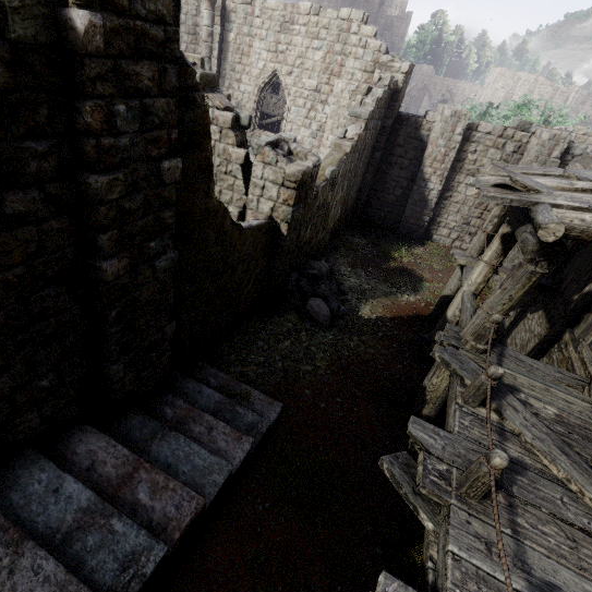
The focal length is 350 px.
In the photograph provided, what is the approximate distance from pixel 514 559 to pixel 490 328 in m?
3.61

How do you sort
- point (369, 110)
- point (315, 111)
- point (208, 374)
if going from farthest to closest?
point (315, 111) → point (369, 110) → point (208, 374)

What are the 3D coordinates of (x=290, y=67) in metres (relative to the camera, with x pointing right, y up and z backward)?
(-0.30, 11.25, -16.49)

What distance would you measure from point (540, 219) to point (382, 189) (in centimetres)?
1369

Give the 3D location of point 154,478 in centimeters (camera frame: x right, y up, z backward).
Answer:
(-201, -255, -496)

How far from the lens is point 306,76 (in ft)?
53.8

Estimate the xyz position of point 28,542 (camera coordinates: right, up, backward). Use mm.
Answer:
(-2866, -2624, -3721)

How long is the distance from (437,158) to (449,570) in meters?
16.9

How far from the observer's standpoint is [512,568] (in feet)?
12.8

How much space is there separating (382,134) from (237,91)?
27.2 feet

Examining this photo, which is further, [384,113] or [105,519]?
[384,113]

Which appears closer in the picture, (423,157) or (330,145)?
(330,145)

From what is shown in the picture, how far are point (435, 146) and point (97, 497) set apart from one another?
708 inches

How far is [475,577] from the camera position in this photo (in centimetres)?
376

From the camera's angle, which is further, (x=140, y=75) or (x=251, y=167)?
(x=251, y=167)

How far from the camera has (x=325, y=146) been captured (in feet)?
57.4

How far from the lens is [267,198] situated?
905cm

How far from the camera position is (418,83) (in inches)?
2177

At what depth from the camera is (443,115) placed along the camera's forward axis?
15809 millimetres

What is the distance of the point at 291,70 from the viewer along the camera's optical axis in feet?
54.2

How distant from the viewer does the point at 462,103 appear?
56.4 metres

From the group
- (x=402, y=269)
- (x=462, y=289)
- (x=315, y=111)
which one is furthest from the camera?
(x=315, y=111)

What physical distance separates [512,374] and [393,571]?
3762 millimetres
